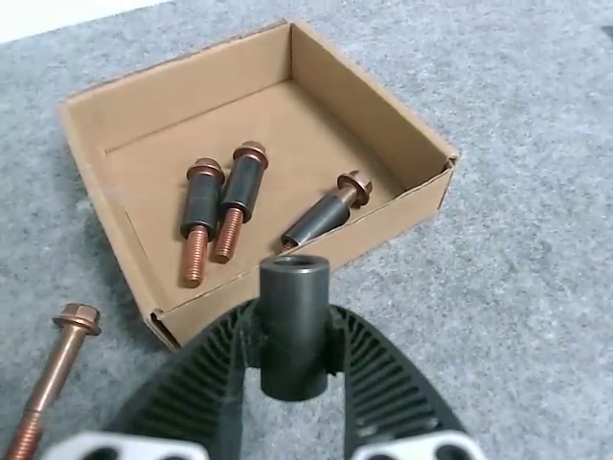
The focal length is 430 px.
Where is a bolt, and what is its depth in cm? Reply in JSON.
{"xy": [241, 191], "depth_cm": 22.3}
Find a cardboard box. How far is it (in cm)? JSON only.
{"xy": [275, 86], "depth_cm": 29.9}
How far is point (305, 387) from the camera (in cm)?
11.4
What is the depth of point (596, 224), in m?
0.22
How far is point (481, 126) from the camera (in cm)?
27.2
